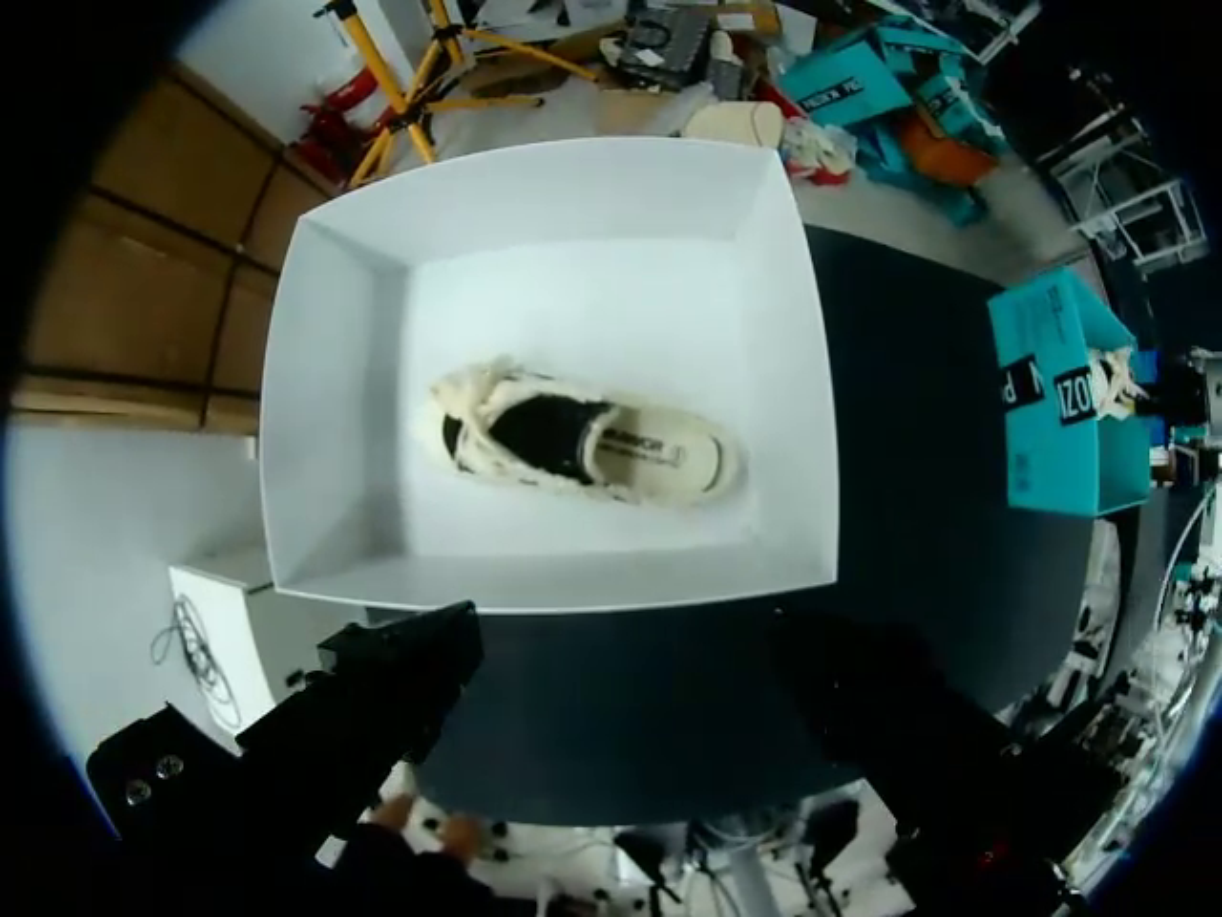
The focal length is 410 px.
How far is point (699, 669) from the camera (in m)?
0.347
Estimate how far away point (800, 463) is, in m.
0.248
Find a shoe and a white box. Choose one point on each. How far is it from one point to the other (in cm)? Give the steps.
Shoe: pixel (506, 425), depth ≈ 27.9 cm
White box: pixel (617, 262), depth ≈ 34.0 cm
Difference in the image plane ≈ 17.8 cm
Depth difference = 34.0 - 27.9 = 6.1 cm
Distance = √(difference in the image plane² + depth difference²) = √(17.8² + 6.1²) = 18.8 cm
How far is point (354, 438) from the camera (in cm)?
32.1
